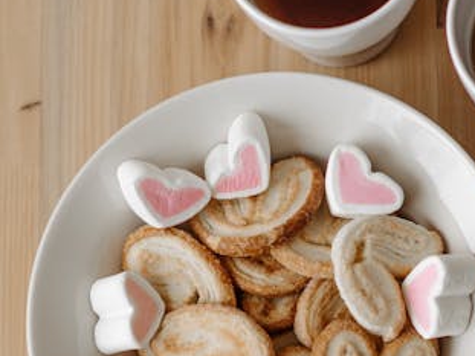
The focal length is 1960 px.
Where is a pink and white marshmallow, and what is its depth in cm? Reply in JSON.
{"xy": [162, 193], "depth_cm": 84.5}
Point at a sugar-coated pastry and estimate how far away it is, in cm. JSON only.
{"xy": [263, 211], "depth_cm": 85.7}
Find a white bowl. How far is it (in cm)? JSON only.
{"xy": [289, 133], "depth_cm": 86.0}
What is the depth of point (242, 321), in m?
0.854
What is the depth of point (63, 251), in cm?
84.9
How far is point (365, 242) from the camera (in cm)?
84.7
